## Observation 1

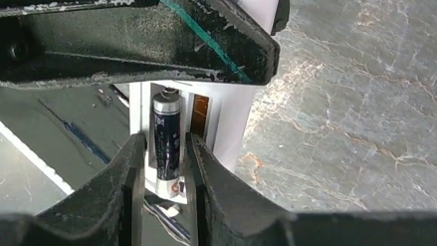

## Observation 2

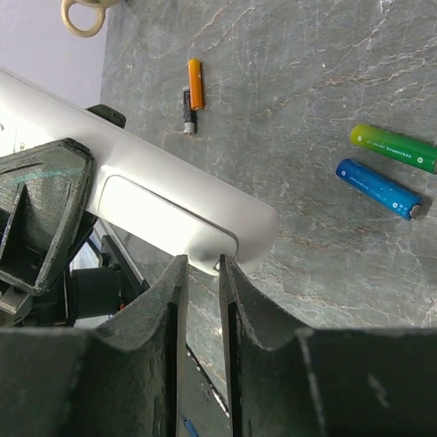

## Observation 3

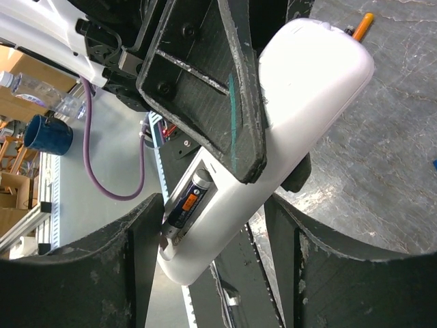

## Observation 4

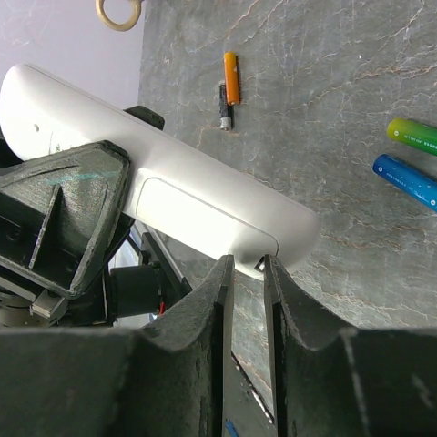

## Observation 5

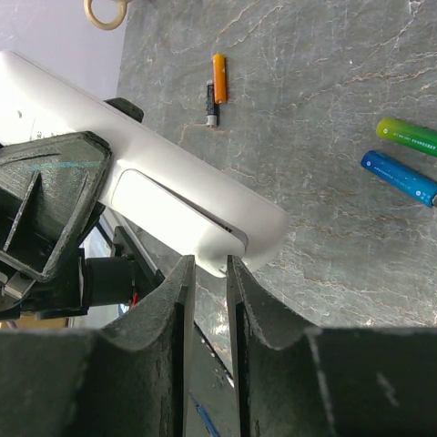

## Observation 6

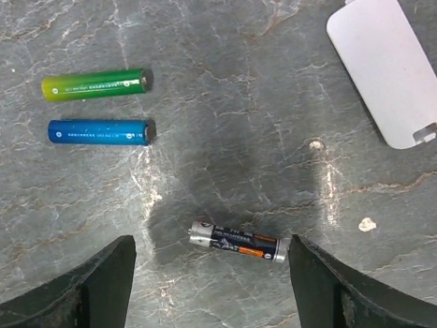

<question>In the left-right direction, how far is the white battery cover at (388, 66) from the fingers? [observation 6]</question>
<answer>Right 2.8 inches.</answer>
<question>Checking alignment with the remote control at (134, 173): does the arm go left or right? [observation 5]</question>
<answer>Left.</answer>
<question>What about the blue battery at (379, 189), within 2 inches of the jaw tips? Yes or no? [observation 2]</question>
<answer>No.</answer>
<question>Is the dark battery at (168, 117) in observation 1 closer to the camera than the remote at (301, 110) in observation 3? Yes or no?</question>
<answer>No.</answer>
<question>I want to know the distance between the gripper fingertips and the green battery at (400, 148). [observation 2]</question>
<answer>3.8 inches.</answer>
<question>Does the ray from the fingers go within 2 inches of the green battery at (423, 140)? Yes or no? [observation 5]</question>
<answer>No.</answer>
